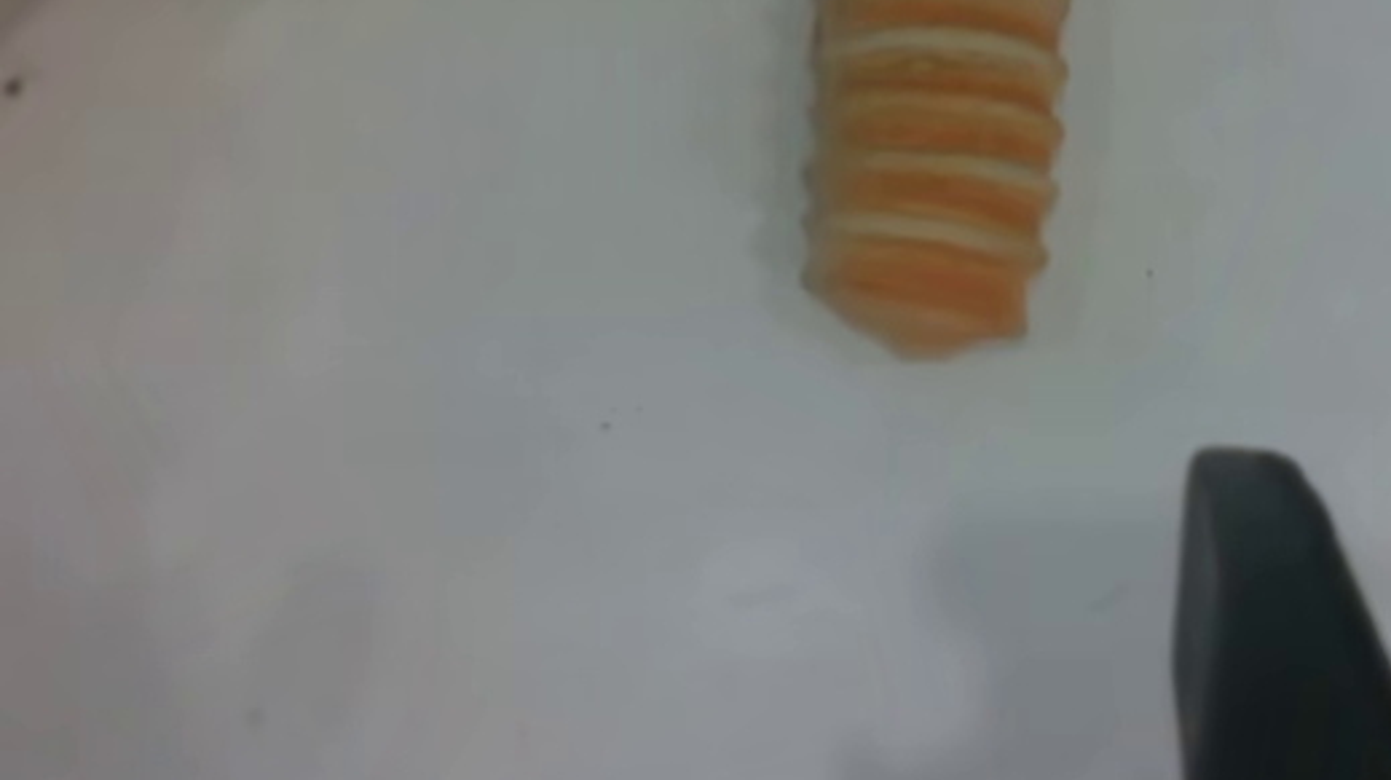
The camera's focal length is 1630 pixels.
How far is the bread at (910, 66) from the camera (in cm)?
40.6
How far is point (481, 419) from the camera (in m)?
0.408
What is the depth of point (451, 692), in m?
0.390
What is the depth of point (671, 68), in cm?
43.4
